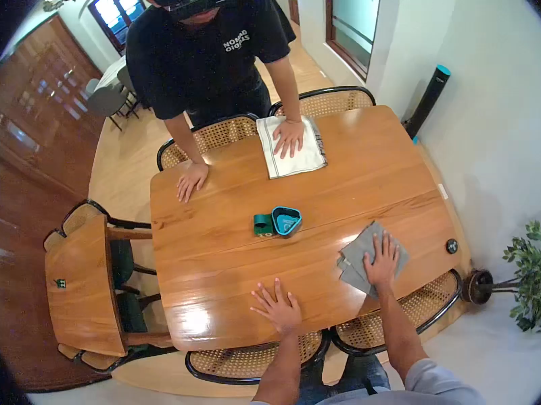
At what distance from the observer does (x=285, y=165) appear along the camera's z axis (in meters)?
0.76

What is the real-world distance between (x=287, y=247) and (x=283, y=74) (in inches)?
22.61

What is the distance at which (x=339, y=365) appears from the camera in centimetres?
107.6

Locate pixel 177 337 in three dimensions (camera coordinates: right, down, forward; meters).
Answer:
(-0.384, 0.539, 0.645)

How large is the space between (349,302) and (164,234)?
2.389 ft

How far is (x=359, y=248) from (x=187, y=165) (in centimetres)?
74.9

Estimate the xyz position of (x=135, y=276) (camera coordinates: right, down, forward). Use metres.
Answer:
(-1.144, 0.613, 1.407)

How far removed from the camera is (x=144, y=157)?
1.95 m

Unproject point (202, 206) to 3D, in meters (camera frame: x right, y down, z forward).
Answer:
(-0.260, 0.015, 0.767)

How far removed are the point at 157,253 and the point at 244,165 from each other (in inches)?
19.89

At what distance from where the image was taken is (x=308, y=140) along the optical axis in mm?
783

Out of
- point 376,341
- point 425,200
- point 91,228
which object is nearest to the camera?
point 376,341

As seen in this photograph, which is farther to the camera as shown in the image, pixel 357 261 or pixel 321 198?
pixel 321 198

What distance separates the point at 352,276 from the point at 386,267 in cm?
11.6

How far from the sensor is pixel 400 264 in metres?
0.57

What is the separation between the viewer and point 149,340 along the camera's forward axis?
924mm

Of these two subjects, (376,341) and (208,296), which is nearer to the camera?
(376,341)

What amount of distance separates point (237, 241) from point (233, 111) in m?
0.56

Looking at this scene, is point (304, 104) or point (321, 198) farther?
point (304, 104)

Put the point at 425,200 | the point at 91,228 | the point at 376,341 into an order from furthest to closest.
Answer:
the point at 91,228, the point at 425,200, the point at 376,341

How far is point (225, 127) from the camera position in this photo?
880mm

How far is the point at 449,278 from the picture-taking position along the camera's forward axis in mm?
526

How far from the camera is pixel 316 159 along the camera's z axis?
749 mm
